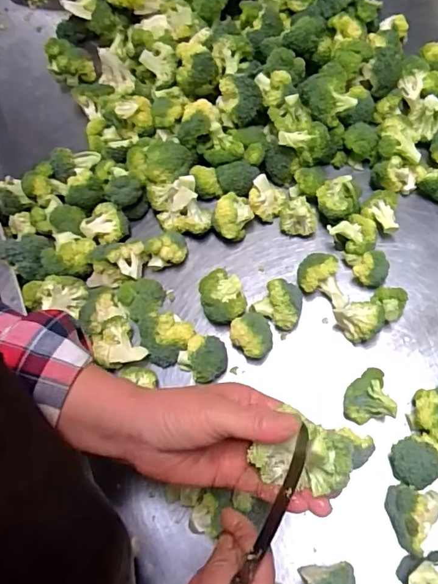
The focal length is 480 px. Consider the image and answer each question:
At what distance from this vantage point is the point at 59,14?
0.740 m

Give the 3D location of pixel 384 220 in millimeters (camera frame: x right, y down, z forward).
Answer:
(196, -85, 540)

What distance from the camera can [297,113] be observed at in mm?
560

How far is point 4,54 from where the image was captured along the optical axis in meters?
0.753

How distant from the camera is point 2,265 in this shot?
1.854 ft

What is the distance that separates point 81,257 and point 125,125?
188mm

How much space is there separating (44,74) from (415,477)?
707mm

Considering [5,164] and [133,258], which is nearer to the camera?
[133,258]

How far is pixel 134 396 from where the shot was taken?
0.339 meters

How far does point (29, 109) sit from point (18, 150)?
0.223 ft

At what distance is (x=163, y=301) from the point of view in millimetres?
566

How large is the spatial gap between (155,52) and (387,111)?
0.994ft

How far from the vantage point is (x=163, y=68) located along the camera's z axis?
23.36 inches

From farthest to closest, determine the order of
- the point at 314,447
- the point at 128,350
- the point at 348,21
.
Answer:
the point at 348,21
the point at 128,350
the point at 314,447

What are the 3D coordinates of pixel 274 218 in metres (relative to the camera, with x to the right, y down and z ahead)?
(0.070, -0.091, 0.580)

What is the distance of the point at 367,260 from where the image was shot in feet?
1.663

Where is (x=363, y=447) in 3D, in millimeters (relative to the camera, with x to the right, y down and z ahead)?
(138, 145, 446)

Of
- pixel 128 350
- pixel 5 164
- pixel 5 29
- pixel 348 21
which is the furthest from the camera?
pixel 5 29

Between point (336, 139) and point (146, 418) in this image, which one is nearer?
point (146, 418)

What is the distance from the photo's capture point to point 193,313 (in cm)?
56.2

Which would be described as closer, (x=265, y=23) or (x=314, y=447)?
(x=314, y=447)

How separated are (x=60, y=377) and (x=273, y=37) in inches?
19.00

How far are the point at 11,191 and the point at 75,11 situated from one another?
0.986 ft
